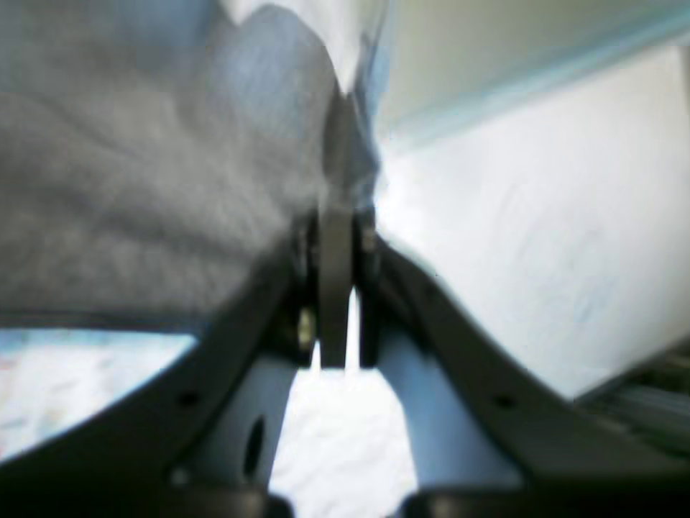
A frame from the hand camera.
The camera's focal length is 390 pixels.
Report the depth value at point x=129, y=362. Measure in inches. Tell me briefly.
In this image, the depth of point x=129, y=362 is roughly 10.6 in.
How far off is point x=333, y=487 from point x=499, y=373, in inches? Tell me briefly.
Point x=333, y=487 lies at a distance from point x=499, y=373 of about 14.3 in.
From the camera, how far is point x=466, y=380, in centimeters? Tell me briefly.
From the lens, point x=466, y=380 is about 6.0 cm away.
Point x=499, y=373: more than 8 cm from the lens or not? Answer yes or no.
no
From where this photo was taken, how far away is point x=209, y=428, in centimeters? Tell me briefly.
Point x=209, y=428 appears at a camera distance of 5.3 cm.
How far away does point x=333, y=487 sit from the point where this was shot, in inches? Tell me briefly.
Point x=333, y=487 has a depth from the camera of 14.5 in.
